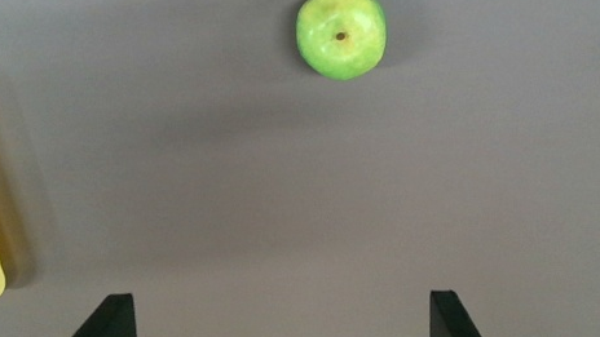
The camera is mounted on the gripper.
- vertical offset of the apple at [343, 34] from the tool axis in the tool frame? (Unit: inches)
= up by 4.0
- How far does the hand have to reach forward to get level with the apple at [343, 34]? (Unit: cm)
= 26.2
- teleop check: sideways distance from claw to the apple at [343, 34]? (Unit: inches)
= right by 1.4
